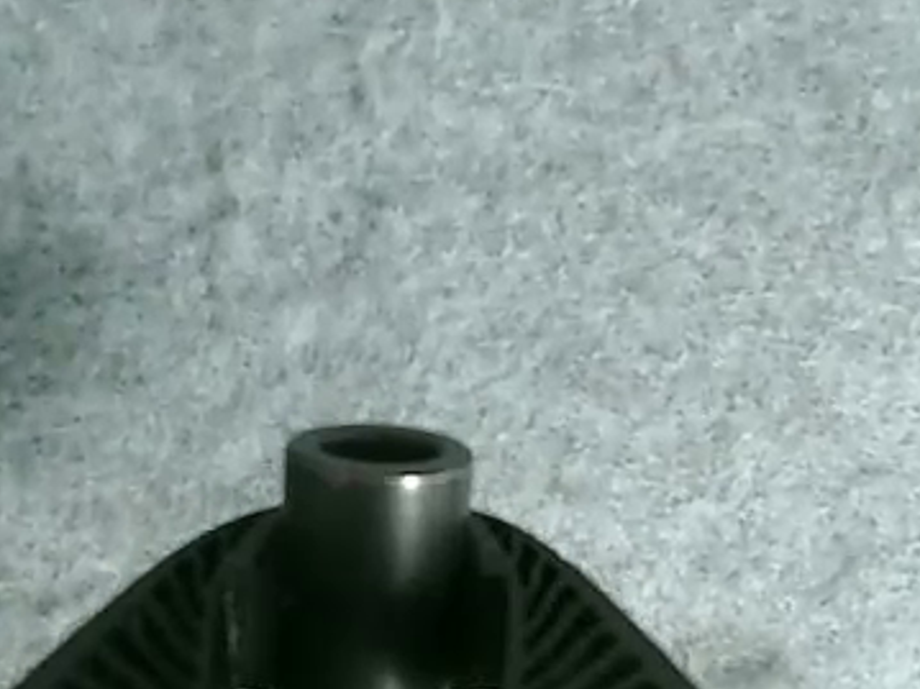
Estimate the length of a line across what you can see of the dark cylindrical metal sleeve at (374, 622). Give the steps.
Actual span ≈ 1.8 cm
Edges: (276, 618), (448, 626)
Apparent span = √((448 − 276)² + (626 − 618)²) = 172 px
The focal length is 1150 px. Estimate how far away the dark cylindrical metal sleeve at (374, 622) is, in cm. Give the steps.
Depth = focal length × actual span ÷ apparent span = 1150 × 1.8 ÷ 172 = 12.0 cm
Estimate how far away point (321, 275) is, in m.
0.196
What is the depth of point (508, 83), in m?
0.203
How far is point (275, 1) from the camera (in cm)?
19.5
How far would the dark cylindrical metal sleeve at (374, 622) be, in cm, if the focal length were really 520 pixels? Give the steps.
Depth = focal length × actual span ÷ apparent span = 520 × 1.8 ÷ 172 = 5.4 cm
